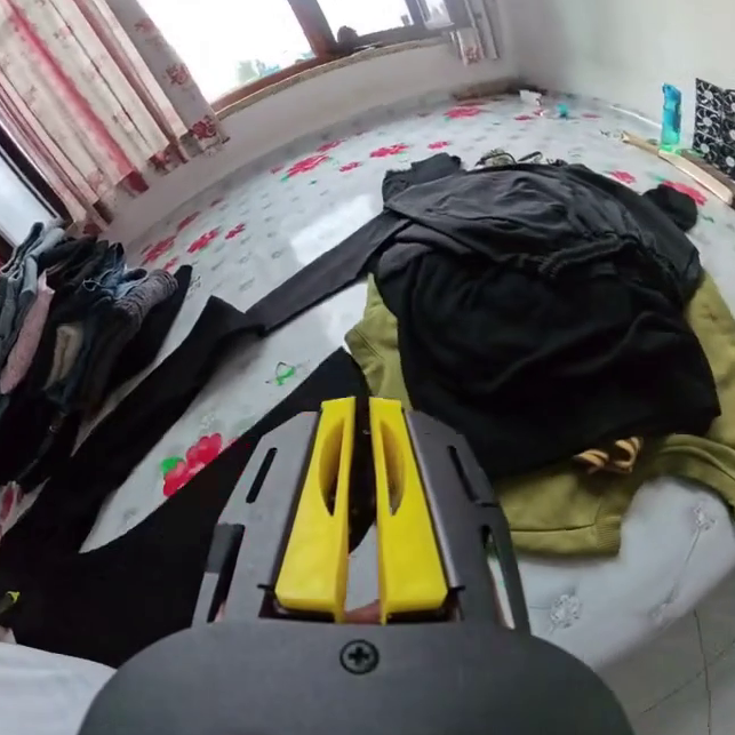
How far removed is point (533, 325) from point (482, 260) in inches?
5.00

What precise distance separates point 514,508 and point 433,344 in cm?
23.0

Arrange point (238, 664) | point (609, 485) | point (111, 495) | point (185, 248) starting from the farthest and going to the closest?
point (185, 248)
point (111, 495)
point (609, 485)
point (238, 664)

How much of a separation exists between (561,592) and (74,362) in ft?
3.567

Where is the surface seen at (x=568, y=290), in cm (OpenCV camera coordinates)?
(24.9, -10.0, 35.2)

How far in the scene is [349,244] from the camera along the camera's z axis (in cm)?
71.9

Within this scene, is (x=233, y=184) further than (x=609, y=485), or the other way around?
(x=233, y=184)

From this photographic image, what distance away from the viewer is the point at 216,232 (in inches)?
45.43

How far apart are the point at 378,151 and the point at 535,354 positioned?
1.184 m

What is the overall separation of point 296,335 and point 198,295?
0.479 metres

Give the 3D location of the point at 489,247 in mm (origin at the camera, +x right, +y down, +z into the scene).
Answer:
(174, -173, 427)

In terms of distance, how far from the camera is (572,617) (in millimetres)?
221

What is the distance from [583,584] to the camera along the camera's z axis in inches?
9.34

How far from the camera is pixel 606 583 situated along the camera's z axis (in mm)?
228

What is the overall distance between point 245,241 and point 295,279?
0.424 m

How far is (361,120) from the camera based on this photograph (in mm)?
1515

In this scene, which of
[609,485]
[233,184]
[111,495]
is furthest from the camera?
[233,184]

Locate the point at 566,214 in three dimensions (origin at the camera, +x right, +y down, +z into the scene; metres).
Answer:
(0.297, -0.236, 0.406)

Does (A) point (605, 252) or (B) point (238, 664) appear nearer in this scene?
(B) point (238, 664)

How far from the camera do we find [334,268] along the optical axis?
68.0 cm

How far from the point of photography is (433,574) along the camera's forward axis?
0.058 m

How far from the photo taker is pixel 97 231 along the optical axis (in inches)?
54.42

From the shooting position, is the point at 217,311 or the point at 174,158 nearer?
the point at 217,311
